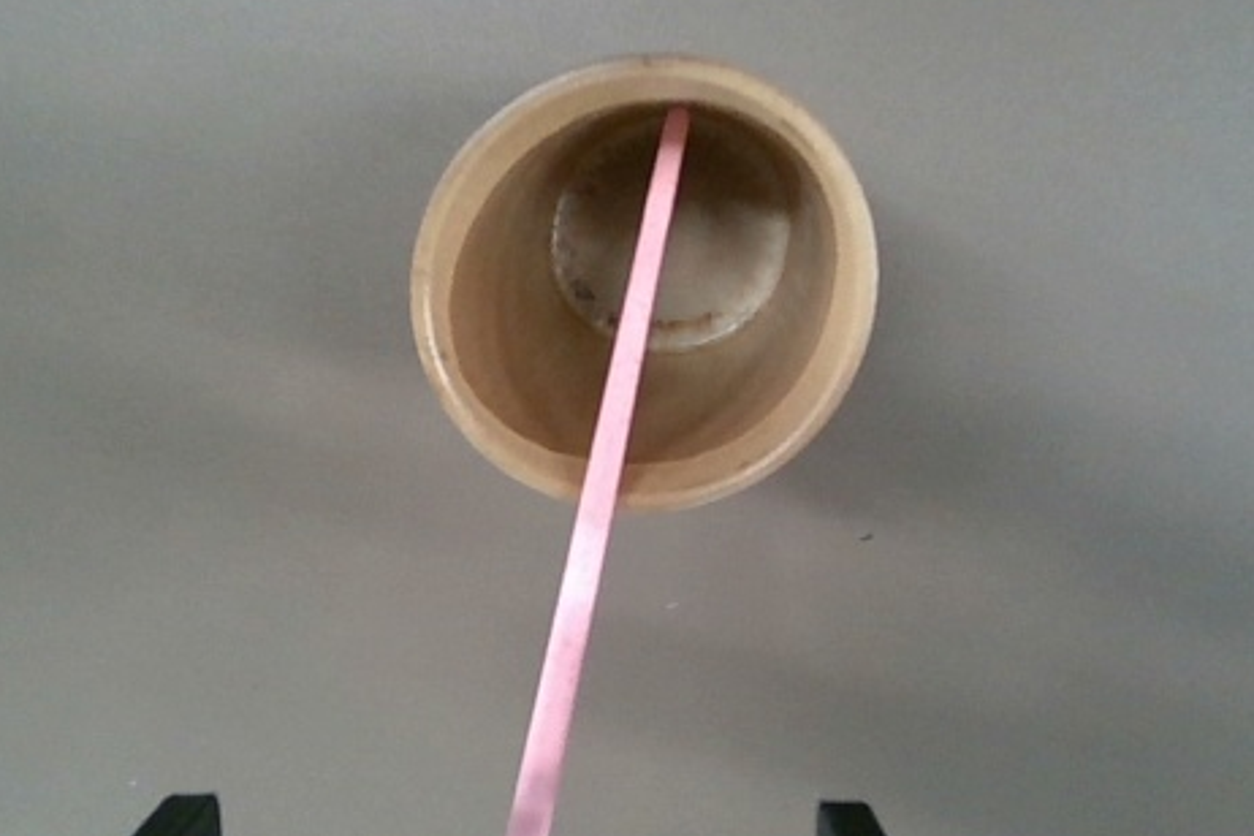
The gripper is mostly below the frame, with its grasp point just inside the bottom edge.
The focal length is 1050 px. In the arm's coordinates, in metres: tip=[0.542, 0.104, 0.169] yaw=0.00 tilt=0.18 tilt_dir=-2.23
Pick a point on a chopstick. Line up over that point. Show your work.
Chopstick: at (576, 609)
Spot straight below the gripper: (536, 803)
Offset right in the picture ≈ 0.005 m
Offset up in the picture ≈ 0.026 m
Picture right, in the arm's axes = (cos(yaw), sin(yaw)) = (cos(0.00), sin(0.00)) = (1.000, 0.000)
Picture up, in the arm's axes = (-sin(yaw), cos(yaw)) = (0.000, 1.000)
Move = offset right * picture right + offset up * picture up = 0.005 * (1.000, 0.000) + 0.026 * (0.000, 1.000) = (0.005, 0.026) m
Target = tip + move = (0.542, 0.104) + (0.005, 0.026) = (0.547, 0.130) m
Distance to move = sqrt(0.005^2 + 0.026^2) = 0.026 m
Lined up to begin with (within 0.02 m)? 0.026 >= 0.02, so no
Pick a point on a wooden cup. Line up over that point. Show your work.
Wooden cup: at (473, 337)
Spot straight below the gripper: (536, 803)
Offset right in the picture ≈ -0.020 m
Offset up in the picture ≈ 0.068 m
Picture right, in the arm's axes = (cos(yaw), sin(yaw)) = (cos(0.00), sin(0.00)) = (1.000, 0.000)
Picture up, in the arm's axes = (-sin(yaw), cos(yaw)) = (0.000, 1.000)
Move = offset right * picture right + offset up * picture up = -0.020 * (1.000, 0.000) + 0.068 * (0.000, 1.000) = (-0.020, 0.068) m
Target = tip + move = (0.542, 0.104) + (-0.020, 0.068) = (0.522, 0.172) m
Distance to move = sqrt((-0.020)^2 + 0.068^2) = 0.071 m
Lined up to begin with (within 0.02 m)? 0.071 >= 0.02, so no
